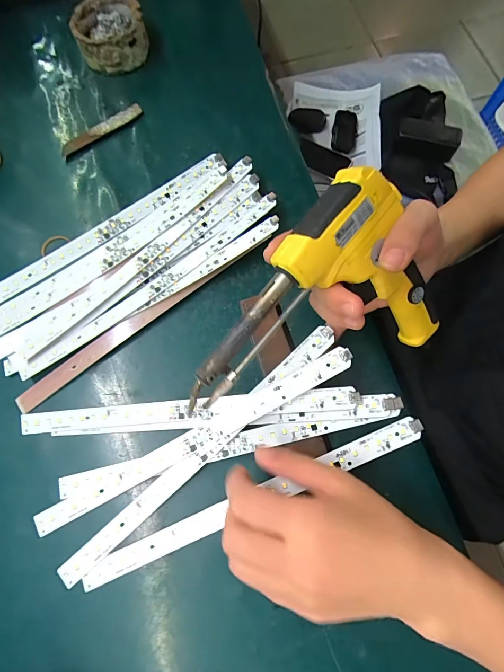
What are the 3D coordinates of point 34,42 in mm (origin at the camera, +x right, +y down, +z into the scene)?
(-290, -391, 457)

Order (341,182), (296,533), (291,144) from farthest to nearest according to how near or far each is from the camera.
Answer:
(291,144) → (341,182) → (296,533)

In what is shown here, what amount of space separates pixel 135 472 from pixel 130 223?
244 millimetres

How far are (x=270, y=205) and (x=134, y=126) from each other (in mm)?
203

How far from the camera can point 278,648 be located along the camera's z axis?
0.254 m

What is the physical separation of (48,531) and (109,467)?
66 millimetres

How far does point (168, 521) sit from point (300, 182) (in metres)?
0.347

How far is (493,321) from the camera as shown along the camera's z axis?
0.892ft

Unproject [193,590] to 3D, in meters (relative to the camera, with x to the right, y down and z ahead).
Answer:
(-0.045, 0.195, 0.259)

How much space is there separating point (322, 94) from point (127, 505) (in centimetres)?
102.6

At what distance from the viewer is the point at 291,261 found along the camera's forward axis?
0.204 meters

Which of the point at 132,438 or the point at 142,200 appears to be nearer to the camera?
the point at 132,438

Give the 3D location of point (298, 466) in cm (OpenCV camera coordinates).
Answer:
(3.0, 8.5, 22.0)

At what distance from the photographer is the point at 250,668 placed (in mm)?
248

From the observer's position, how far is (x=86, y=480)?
0.284 m

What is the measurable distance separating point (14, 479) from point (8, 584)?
76mm

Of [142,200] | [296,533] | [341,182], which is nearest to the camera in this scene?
[296,533]

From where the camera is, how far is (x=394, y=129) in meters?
0.799

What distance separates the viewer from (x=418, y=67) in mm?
898

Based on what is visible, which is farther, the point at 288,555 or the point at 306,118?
the point at 306,118

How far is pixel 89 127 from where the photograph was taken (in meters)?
0.404

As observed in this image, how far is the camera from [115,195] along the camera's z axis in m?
0.368

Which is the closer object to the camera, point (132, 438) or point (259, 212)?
point (132, 438)
